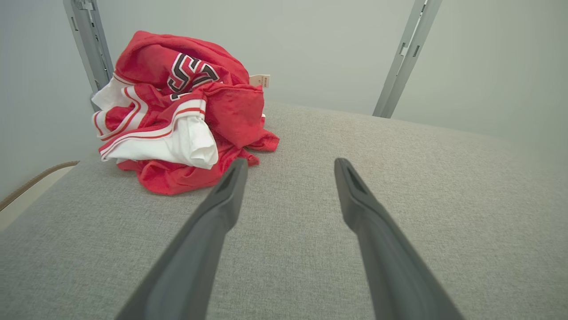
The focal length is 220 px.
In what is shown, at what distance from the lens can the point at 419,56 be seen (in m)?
0.694

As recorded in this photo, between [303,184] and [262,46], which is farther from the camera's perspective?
[262,46]

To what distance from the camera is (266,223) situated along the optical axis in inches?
9.15

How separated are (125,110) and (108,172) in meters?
0.082

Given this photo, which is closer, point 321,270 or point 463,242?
point 321,270

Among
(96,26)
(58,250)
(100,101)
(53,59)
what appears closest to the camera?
(58,250)

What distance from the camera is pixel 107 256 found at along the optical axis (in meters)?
0.191

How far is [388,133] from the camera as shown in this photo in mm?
426

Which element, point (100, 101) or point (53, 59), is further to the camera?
point (53, 59)

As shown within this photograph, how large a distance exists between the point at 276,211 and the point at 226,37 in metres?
0.648

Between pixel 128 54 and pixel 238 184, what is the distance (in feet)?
0.798

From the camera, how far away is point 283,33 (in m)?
0.676

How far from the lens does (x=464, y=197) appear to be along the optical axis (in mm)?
295

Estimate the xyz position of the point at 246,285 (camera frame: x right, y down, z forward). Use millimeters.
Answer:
(-33, 117, 188)

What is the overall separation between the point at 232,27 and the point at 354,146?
1.851 feet

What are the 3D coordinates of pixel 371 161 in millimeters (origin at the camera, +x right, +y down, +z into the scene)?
(135, 14, 334)

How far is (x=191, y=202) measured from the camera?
24.3 centimetres

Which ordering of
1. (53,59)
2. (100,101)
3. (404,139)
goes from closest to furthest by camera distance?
(100,101), (404,139), (53,59)

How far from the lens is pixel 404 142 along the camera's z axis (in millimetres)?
399

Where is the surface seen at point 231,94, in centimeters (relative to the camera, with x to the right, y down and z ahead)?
(-5.6, -6.2, 23.4)

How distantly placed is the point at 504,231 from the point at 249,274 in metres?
0.312

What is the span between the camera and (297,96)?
791 millimetres

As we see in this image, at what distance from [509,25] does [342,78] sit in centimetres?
51.0
